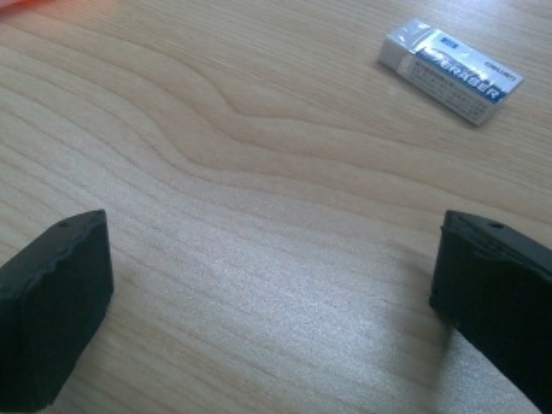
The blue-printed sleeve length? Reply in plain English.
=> It measures roughly 4.3 centimeters.
